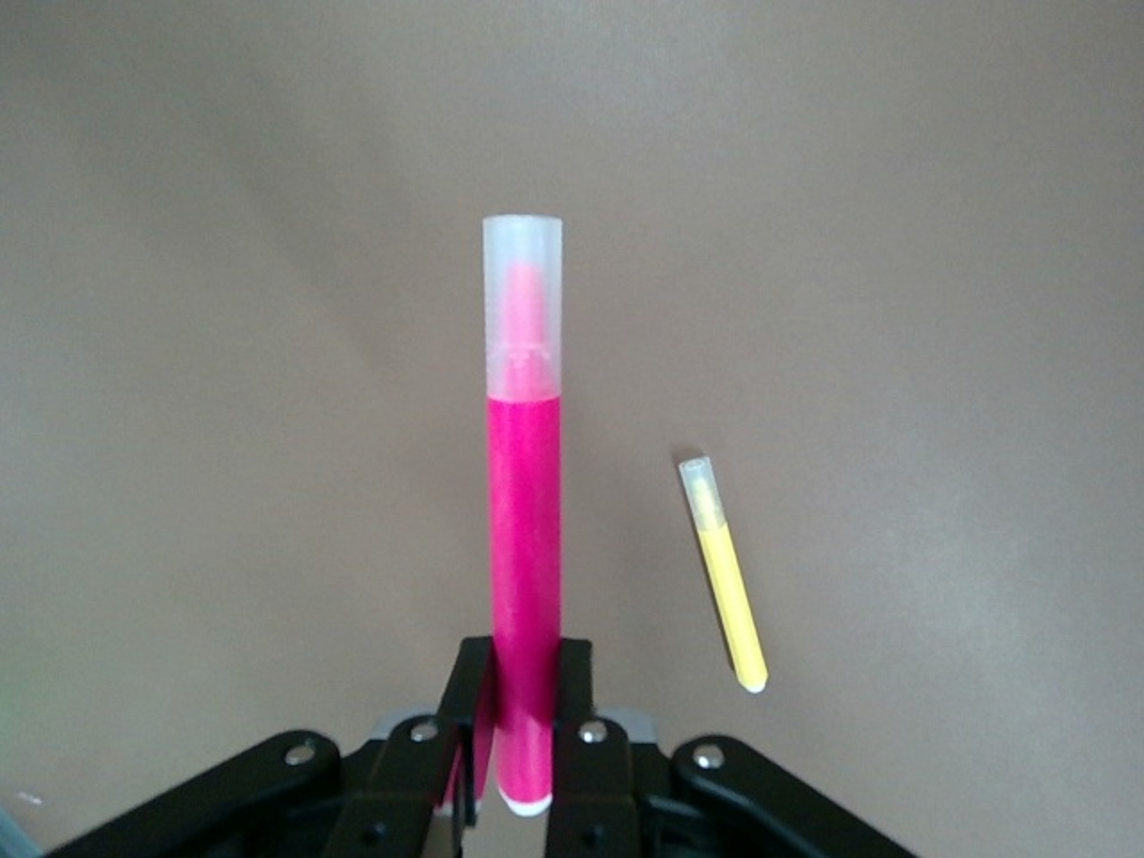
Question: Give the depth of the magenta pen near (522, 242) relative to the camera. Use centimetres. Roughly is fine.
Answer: Looks like 12 centimeters.

